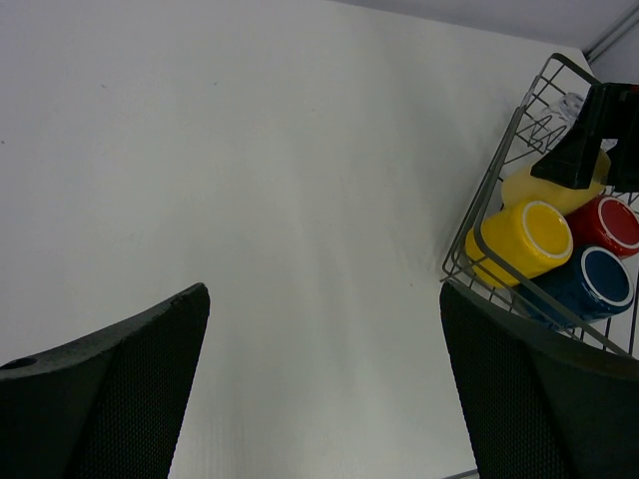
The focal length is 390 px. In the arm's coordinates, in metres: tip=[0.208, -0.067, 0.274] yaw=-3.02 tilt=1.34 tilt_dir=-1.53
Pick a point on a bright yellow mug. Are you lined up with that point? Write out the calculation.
Bright yellow mug: pixel (529, 235)
Where the gripper would land if lowered vertically: (241, 374)
Offset right in the picture ≈ 0.277 m
Offset up in the picture ≈ 0.135 m
Picture right, in the arm's axes = (cos(yaw), sin(yaw)) = (cos(-3.02), sin(-3.02)) = (-0.993, -0.121)
Picture up, in the arm's axes = (-sin(yaw), cos(yaw)) = (0.121, -0.993)
Move = offset right × picture right + offset up × picture up = 0.277 × (-0.993, -0.121) + 0.135 × (0.121, -0.993) = (-0.259, -0.168) m
New position = tip + move = (0.208, -0.067) + (-0.259, -0.168) = (-0.051, -0.235) m
Length of the move = √((-0.259)² + (-0.168)²) = 0.309 m
Lined up (within 0.02 m)? 0.309 ≥ 0.02, so no
